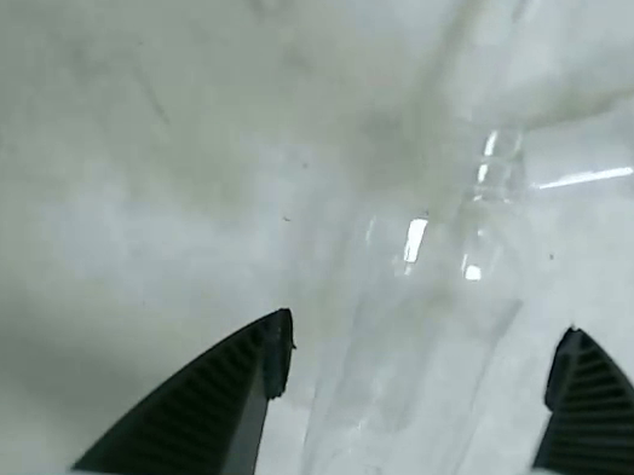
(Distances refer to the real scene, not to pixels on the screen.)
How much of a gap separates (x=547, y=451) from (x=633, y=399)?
0.85 inches

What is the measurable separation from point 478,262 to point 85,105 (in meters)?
0.109

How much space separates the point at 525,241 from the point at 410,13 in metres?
0.065

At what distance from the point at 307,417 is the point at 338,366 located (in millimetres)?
23

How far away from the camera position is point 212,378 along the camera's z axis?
10.6cm

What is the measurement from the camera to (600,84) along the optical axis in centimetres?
12.4

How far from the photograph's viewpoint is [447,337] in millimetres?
158

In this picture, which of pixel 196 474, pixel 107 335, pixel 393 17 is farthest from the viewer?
pixel 107 335

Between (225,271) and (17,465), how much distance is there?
0.117 m

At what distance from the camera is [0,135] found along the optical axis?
0.142 meters

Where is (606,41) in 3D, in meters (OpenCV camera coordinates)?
(0.064, -0.043, 0.120)

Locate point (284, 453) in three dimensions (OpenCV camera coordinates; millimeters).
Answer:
(-11, 73, 183)

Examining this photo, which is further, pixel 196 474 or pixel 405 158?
pixel 405 158

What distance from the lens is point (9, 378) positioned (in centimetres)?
17.9

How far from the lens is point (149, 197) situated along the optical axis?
146 mm

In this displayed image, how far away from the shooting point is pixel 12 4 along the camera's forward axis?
0.419 feet

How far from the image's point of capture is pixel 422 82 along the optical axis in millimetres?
128

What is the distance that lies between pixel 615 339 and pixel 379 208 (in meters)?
0.078

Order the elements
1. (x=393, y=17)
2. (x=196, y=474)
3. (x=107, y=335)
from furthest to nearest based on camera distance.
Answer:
(x=107, y=335)
(x=393, y=17)
(x=196, y=474)

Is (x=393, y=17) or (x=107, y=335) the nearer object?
(x=393, y=17)

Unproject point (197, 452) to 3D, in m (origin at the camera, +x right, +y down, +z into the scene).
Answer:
(-0.019, 0.034, 0.087)

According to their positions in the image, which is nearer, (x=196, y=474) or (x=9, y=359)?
(x=196, y=474)

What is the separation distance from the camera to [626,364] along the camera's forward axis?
157 mm
